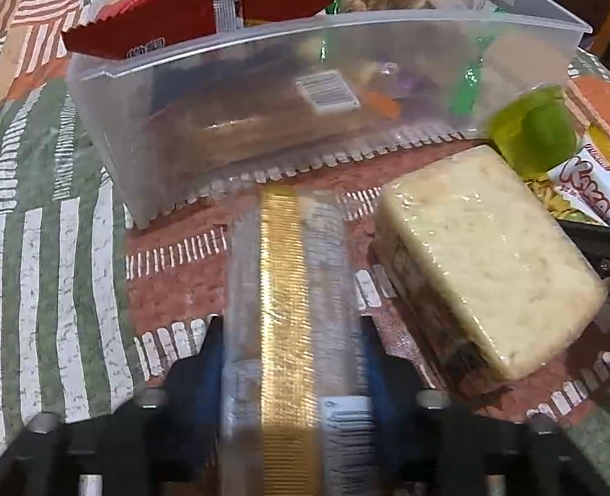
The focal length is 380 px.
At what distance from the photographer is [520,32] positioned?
137 millimetres

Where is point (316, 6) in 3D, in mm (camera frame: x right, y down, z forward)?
(4, -82, 110)

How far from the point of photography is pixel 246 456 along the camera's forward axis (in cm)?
7.8

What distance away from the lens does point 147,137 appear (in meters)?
0.12

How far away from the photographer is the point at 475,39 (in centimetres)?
13.4

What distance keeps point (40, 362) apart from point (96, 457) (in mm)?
96

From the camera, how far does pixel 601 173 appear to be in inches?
5.03

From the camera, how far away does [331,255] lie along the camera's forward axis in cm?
11.0

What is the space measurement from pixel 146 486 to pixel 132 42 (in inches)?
4.65

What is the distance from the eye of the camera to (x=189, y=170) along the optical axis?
14.7 cm

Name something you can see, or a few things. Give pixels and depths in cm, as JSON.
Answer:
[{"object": "gold strip", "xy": [287, 301], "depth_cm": 9.8}]

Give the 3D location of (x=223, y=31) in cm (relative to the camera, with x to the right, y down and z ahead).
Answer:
(-2.7, -7.3, 11.0)

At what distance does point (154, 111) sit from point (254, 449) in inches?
4.25

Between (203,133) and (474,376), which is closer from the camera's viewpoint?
(474,376)

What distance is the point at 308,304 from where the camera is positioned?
9.9 centimetres

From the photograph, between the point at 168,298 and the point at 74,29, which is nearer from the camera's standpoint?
the point at 74,29

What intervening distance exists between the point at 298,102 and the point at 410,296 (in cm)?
8.3
